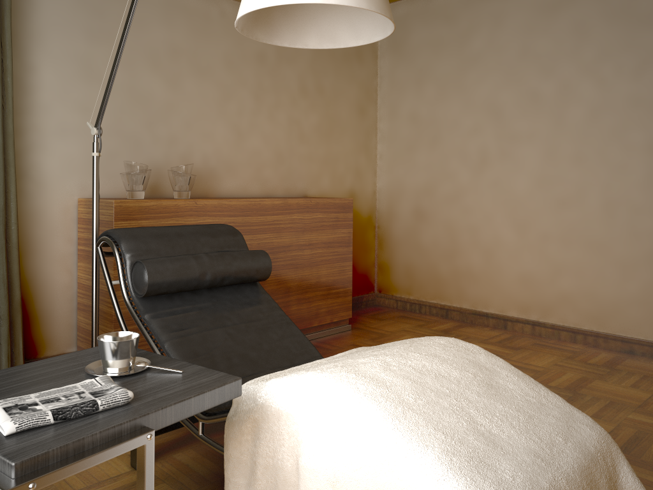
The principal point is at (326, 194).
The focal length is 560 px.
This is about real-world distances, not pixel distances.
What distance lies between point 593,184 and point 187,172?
8.02 feet

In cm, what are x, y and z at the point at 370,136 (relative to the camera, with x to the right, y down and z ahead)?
(36, -47, 463)

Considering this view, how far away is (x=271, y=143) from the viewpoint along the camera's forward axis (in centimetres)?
388

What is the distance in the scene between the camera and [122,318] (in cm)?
205

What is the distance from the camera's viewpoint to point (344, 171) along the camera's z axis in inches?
174

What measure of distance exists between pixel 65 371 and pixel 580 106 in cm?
327

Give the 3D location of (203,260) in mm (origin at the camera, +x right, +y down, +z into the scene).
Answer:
(-460, 247, 2102)

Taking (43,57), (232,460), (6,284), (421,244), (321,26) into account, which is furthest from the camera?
(421,244)

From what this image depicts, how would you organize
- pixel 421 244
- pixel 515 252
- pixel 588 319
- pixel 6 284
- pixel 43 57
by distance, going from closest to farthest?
pixel 6 284
pixel 43 57
pixel 588 319
pixel 515 252
pixel 421 244

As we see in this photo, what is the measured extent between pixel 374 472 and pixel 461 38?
139 inches

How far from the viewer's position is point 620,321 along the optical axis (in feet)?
11.1

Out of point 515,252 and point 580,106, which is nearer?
point 580,106

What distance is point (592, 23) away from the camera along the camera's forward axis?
3.49 metres

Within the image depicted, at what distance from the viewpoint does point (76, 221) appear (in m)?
2.94

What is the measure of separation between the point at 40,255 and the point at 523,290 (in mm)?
2951

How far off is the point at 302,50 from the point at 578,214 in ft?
7.12

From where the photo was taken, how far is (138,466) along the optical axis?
3.53ft

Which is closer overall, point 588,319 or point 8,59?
point 8,59

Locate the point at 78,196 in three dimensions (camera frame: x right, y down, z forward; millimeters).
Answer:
(-1298, 10, 2943)

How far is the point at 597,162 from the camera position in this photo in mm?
3472

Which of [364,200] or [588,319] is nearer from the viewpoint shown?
[588,319]

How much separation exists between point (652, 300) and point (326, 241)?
195 centimetres

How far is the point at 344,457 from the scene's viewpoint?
122 centimetres
